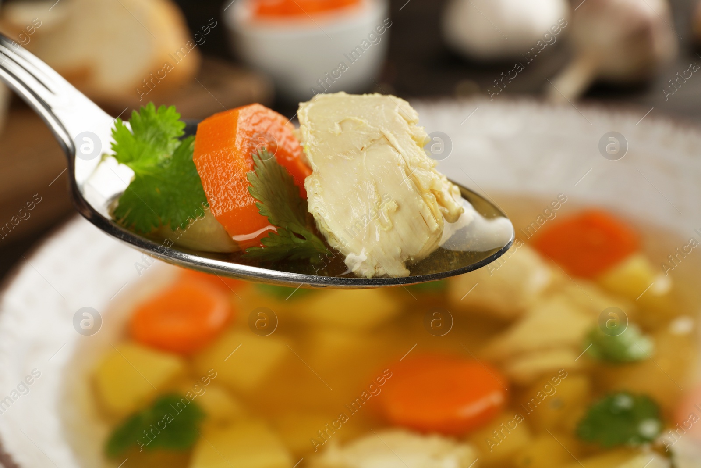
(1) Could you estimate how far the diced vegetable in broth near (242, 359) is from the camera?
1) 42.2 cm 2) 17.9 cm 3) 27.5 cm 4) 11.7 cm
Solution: 2) 17.9 cm
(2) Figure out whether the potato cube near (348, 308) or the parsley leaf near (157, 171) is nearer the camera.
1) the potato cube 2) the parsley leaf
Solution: 2) the parsley leaf
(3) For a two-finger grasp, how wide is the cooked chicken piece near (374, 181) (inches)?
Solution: 0.7 in
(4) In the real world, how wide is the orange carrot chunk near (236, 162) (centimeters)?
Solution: 1.7 cm
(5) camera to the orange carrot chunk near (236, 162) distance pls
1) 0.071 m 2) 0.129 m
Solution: 2) 0.129 m
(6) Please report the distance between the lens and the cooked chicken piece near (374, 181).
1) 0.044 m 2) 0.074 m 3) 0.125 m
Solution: 3) 0.125 m
